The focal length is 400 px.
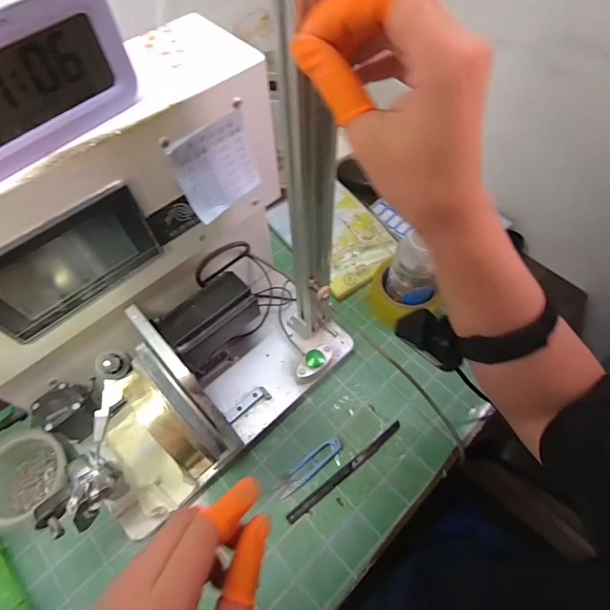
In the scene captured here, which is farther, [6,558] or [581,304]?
[581,304]

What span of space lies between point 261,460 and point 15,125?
1.328 feet

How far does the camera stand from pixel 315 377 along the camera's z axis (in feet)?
1.689

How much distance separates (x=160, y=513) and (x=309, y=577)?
0.574 feet

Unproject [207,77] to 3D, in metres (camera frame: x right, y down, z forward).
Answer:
(-0.075, -0.175, 0.305)

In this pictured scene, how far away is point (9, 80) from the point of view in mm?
228

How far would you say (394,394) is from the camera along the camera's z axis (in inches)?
20.71

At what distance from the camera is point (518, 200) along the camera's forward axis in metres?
0.605

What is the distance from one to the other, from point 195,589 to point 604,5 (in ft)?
2.093

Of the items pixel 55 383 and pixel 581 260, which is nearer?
pixel 55 383

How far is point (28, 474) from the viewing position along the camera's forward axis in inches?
18.70

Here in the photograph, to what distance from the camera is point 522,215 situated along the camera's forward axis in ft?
2.005

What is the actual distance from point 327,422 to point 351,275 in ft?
0.724

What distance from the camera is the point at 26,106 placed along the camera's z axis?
9.52 inches

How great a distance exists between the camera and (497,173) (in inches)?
24.11

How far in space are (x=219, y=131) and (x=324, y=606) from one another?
0.474m

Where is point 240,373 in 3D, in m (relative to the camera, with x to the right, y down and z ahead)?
(-0.085, 0.091, 0.524)

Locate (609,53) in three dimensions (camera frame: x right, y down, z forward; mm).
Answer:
(333, -275, 434)

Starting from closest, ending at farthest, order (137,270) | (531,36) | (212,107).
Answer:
(212,107) < (137,270) < (531,36)

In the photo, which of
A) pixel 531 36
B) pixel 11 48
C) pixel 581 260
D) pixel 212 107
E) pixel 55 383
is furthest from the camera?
pixel 581 260

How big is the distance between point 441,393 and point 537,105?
40.2cm

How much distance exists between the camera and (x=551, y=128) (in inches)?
20.68

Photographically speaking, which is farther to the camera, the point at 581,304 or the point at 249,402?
the point at 581,304
